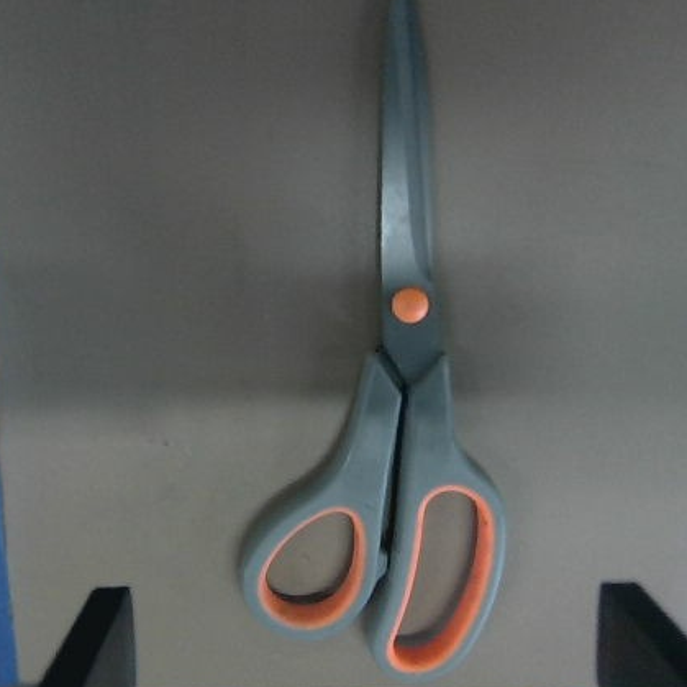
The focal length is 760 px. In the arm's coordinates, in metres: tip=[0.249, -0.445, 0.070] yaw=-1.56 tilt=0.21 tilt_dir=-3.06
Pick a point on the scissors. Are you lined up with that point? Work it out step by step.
Scissors: at (400, 459)
Where the gripper would land: (340, 459)
Offset right in the picture ≈ 0.018 m
Offset up in the picture ≈ -0.001 m
Picture right, in the arm's axes = (cos(yaw), sin(yaw)) = (cos(-1.56), sin(-1.56)) = (0.011, -1.000)
Picture up, in the arm's axes = (-sin(yaw), cos(yaw)) = (1.000, 0.011)
Move = offset right · picture right + offset up · picture up = 0.018 · (0.011, -1.000) + (-0.001) · (1.000, 0.011) = (-0.001, -0.018) m
Target = tip + move = (0.249, -0.445) + (-0.001, -0.018) = (0.248, -0.463) m
Length of the move = √((-0.001)² + (-0.018)²) = 0.018 m
Lined up (within 0.02 m)? 0.018 < 0.02, so yes
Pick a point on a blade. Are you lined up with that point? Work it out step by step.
Blade: at (415, 345)
Where the gripper would land: (340, 459)
Offset right in the picture ≈ 0.021 m
Offset up in the picture ≈ 0.035 m
Picture right, in the arm's axes = (cos(yaw), sin(yaw)) = (cos(-1.56), sin(-1.56)) = (0.011, -1.000)
Picture up, in the arm's axes = (-sin(yaw), cos(yaw)) = (1.000, 0.011)
Move = offset right · picture right + offset up · picture up = 0.021 · (0.011, -1.000) + 0.035 · (1.000, 0.011) = (0.035, -0.021) m
Target = tip + move = (0.249, -0.445) + (0.035, -0.021) = (0.284, -0.466) m
Length of the move = √(0.035² + (-0.021)²) = 0.041 m
Lined up (within 0.02 m)? 0.041 ≥ 0.02, so no
